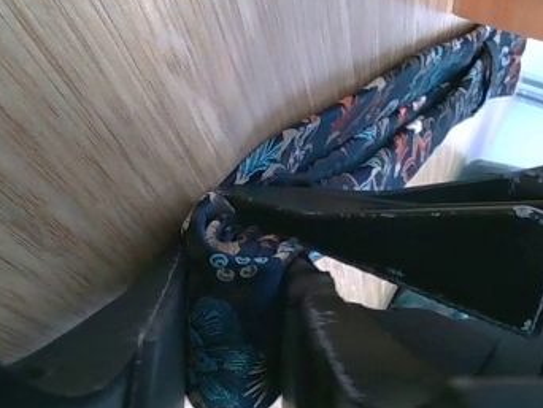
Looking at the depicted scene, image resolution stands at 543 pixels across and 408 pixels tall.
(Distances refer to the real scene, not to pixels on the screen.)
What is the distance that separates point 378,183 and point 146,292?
15.1 cm

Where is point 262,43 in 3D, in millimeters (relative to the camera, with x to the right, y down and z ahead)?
(-2, -38, 146)

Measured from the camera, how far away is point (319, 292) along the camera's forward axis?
4.26 inches

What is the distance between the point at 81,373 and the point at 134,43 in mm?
58

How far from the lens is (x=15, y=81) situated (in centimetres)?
8.5

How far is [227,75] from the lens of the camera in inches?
5.42

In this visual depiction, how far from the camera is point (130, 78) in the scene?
0.353 ft

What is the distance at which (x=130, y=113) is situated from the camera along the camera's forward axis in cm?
11.2

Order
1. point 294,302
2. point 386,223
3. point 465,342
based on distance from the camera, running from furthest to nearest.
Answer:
point 465,342 > point 386,223 > point 294,302

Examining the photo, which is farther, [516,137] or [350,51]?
[516,137]

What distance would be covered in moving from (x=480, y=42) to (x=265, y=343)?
11.76 inches

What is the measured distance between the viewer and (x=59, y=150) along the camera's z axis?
0.325 ft

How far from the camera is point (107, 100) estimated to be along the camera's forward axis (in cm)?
10.4

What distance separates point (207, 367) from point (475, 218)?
6.0 centimetres

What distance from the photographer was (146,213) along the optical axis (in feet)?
0.431

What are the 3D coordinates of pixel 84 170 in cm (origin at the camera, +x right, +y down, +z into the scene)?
(-3.3, -0.6, 10.7)

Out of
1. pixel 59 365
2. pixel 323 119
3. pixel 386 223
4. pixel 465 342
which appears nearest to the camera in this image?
pixel 59 365

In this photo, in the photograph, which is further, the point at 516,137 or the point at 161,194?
the point at 516,137

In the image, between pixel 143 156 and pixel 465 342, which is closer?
pixel 143 156

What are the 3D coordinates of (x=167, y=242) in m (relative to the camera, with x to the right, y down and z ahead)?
(-0.024, 0.009, 0.144)

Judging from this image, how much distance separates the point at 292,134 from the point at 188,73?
6.0cm

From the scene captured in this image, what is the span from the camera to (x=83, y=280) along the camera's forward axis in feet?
0.394

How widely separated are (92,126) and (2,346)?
0.137 feet
